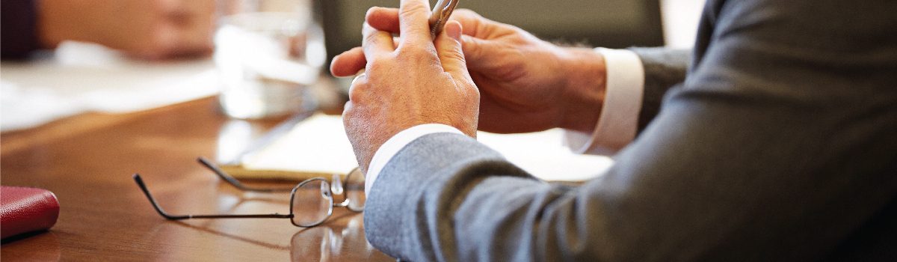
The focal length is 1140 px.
object length the eyeglasses: 145 mm
the eyeglass temple arm at (196, 215) ↔ the notepad at (338, 154) distance: 176 mm
the white dress shirt cuff at (614, 106) / the eyeglasses at (300, 197) distance: 273 mm
